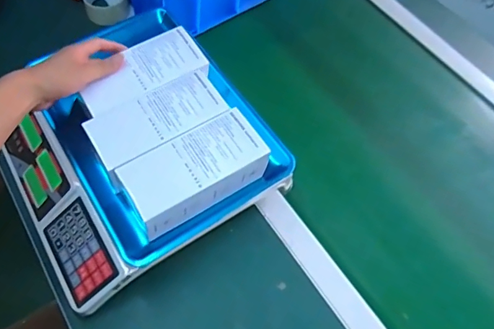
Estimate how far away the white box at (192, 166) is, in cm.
50.3
